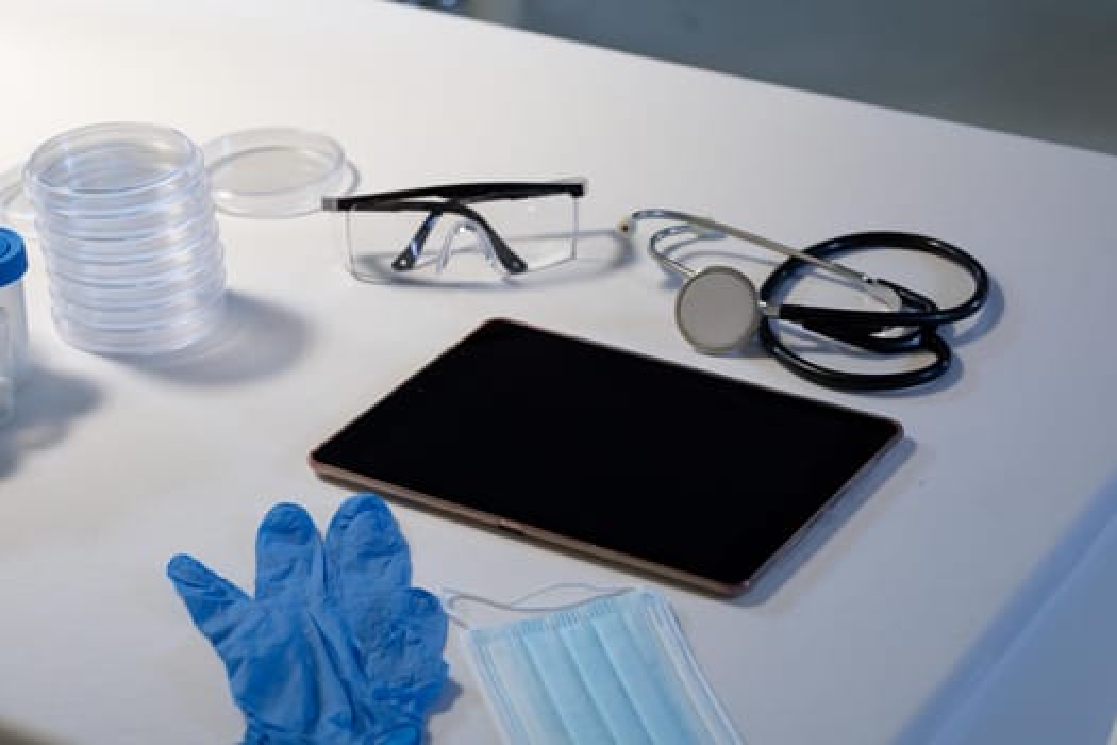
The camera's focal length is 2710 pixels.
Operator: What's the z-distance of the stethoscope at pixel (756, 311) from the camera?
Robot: 4.3 feet.
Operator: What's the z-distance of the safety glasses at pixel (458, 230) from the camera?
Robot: 4.6 feet.
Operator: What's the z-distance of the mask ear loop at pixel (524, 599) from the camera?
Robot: 3.8 feet.
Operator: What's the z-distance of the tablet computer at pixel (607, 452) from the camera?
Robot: 4.1 feet.
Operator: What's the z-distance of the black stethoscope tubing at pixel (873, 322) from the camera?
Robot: 4.3 feet.
